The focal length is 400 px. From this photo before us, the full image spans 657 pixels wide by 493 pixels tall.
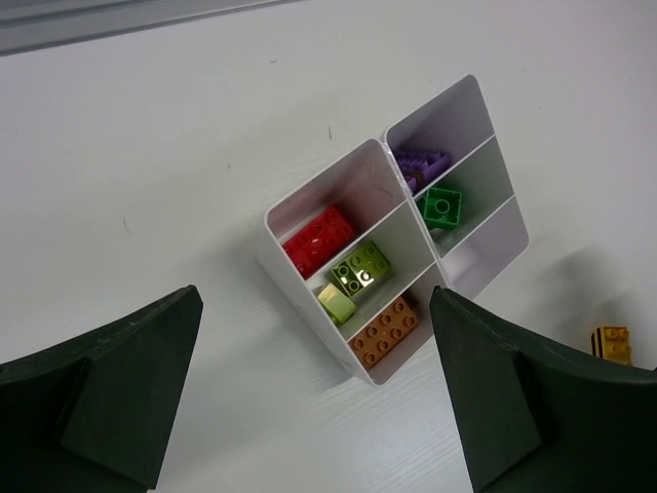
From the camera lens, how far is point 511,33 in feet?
1.599

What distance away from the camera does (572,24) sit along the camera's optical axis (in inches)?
20.29

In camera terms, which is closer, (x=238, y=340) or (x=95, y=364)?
(x=95, y=364)

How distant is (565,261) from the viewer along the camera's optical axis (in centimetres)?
43.9

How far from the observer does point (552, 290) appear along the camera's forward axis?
1.405 ft

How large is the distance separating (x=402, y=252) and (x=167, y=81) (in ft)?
0.877

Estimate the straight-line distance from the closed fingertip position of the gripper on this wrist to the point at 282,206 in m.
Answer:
0.119

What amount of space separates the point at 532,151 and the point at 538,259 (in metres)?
0.126

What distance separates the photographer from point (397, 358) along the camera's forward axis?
0.321 m

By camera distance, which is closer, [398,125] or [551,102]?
[398,125]

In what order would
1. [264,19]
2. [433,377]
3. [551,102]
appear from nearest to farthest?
[433,377]
[264,19]
[551,102]

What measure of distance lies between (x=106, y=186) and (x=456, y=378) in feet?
1.088

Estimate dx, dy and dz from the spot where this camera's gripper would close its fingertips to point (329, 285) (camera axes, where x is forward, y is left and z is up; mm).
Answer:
(190, -4, -13)

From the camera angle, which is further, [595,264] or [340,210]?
[595,264]

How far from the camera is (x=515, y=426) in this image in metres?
0.083

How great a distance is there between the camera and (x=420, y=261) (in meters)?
0.317

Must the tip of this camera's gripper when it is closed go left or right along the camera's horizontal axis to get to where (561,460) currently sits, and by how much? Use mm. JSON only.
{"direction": "right", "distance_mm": 46}

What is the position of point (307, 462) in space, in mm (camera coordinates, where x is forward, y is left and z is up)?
(337, 21, -182)

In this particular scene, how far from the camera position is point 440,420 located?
0.371m

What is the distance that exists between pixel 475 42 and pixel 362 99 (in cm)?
17.0

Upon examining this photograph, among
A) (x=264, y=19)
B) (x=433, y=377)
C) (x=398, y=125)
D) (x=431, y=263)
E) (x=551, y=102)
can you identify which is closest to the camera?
(x=398, y=125)

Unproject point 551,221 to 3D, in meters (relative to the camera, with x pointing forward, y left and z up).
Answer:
(0.446, -0.245, 0.029)

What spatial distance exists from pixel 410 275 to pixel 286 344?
125 millimetres

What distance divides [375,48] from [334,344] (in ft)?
1.046

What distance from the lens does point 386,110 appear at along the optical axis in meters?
0.423

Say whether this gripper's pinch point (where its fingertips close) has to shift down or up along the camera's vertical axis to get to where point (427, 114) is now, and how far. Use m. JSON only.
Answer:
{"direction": "up", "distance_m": 0.122}

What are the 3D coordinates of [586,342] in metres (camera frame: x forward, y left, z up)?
(0.426, -0.272, -0.102)
